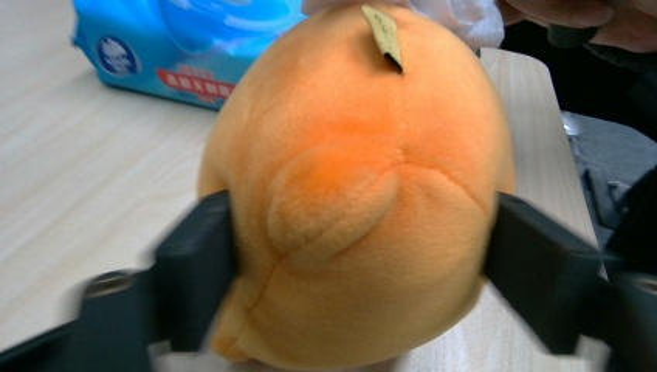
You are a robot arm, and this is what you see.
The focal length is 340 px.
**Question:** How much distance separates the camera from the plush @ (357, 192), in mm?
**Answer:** Approx. 67 mm

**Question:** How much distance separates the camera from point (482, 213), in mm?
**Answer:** Approx. 79 mm

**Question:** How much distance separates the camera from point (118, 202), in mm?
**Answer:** Approx. 188 mm

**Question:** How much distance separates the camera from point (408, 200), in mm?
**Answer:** Approx. 71 mm

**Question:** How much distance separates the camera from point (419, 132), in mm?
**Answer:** Approx. 74 mm

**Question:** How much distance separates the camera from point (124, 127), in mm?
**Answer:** Approx. 232 mm

